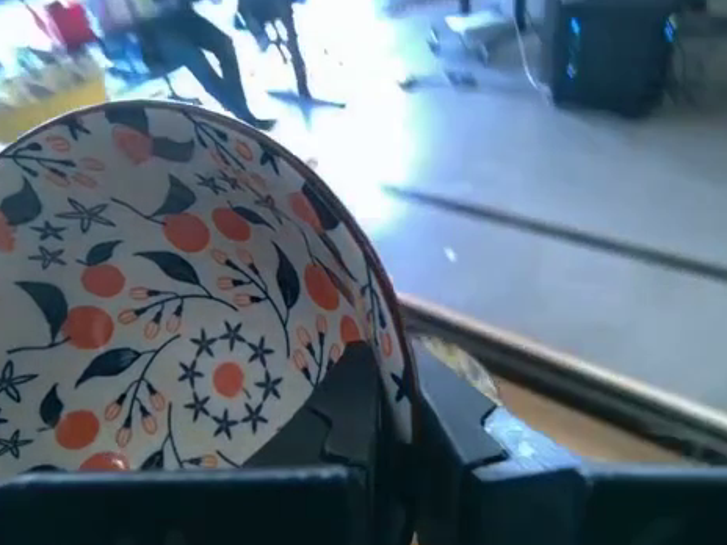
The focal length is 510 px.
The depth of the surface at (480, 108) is 274.7 centimeters.
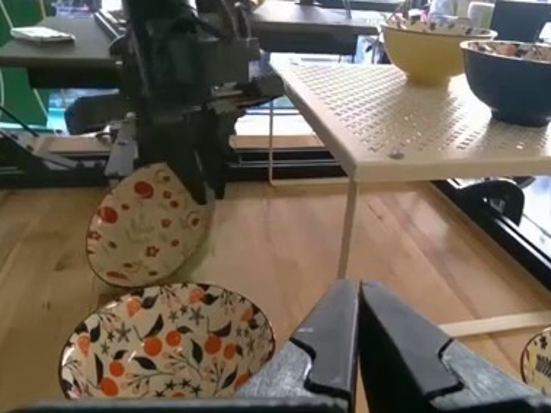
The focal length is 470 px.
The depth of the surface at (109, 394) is 29.3 centimeters.
